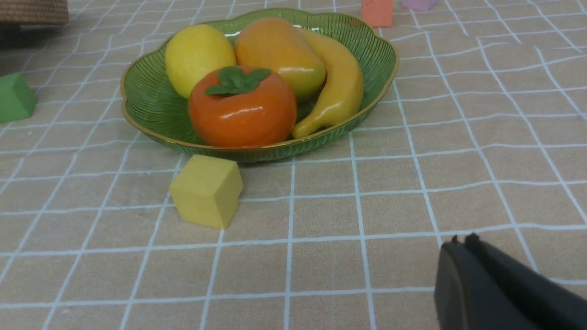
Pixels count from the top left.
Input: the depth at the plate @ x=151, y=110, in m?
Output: approximately 0.384 meters
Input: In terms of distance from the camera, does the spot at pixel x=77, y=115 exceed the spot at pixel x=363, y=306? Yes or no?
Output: yes
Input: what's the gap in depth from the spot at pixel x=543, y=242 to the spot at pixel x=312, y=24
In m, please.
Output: approximately 0.193 meters
